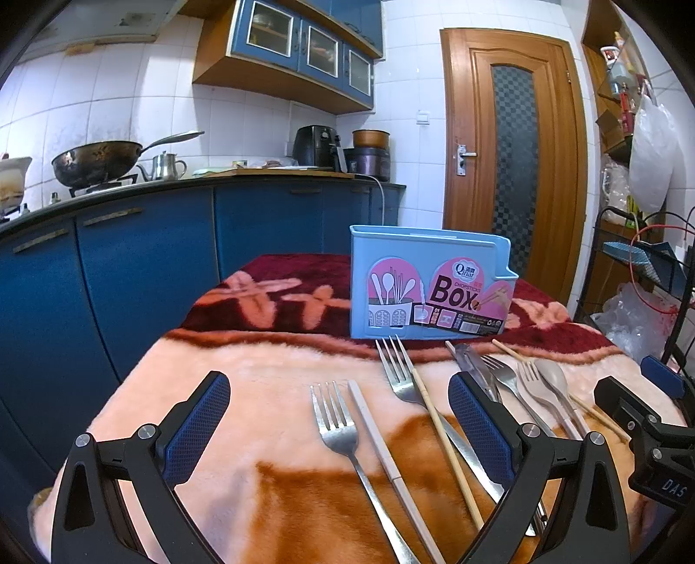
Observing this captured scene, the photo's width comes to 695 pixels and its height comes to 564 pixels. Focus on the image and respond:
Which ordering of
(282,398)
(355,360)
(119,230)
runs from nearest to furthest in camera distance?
1. (282,398)
2. (355,360)
3. (119,230)

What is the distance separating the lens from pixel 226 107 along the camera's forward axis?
968 mm

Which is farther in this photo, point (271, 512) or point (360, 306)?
point (360, 306)

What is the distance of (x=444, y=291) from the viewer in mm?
250

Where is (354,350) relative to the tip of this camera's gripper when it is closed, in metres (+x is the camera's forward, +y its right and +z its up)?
(0.115, 0.012, -0.015)

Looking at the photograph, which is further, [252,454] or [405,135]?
[405,135]

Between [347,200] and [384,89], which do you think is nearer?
[347,200]

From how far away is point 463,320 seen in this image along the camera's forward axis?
0.26m

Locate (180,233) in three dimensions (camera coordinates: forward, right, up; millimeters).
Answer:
(570, -404, 160)

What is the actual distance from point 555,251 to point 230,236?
1.55 metres

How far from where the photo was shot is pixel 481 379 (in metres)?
0.19

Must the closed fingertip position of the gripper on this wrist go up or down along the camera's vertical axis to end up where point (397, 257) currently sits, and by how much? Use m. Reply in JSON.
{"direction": "up", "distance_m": 0.071}

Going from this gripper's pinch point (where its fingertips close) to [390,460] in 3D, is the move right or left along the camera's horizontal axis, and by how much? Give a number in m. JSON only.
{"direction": "right", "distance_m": 0.028}

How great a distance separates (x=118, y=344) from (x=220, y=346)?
493mm

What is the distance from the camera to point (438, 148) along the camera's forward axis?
52.91 inches

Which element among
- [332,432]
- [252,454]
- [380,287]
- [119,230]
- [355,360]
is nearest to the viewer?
[252,454]

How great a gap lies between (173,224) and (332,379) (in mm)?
583

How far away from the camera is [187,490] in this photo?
0.341 feet

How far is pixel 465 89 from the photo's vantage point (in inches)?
40.79

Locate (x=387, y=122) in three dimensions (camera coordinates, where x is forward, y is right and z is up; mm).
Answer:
(1446, 291, 1118)

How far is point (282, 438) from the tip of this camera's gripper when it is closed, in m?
0.07

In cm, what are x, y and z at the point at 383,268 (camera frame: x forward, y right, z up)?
(24.4, 3.8, 2.6)

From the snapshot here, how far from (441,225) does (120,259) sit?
156.4cm

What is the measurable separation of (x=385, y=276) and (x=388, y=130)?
162.6cm

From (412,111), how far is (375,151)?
41.0 centimetres

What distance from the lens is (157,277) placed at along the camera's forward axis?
54.7 cm

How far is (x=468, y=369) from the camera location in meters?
0.21
